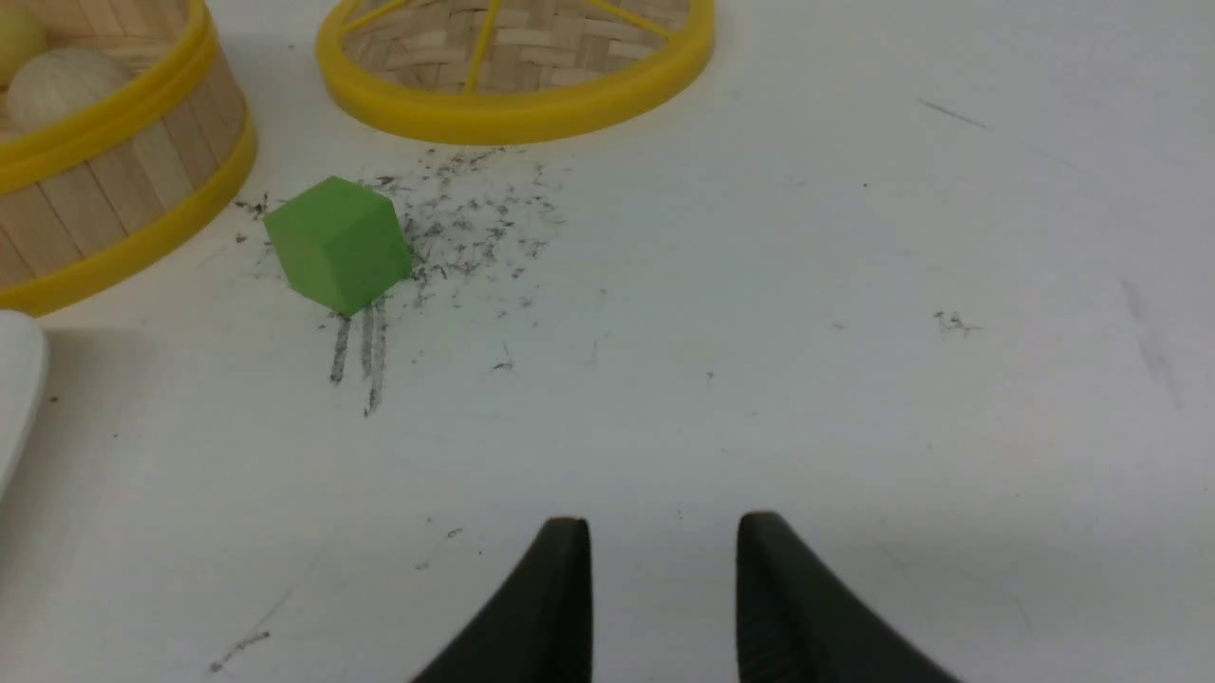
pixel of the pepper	not found
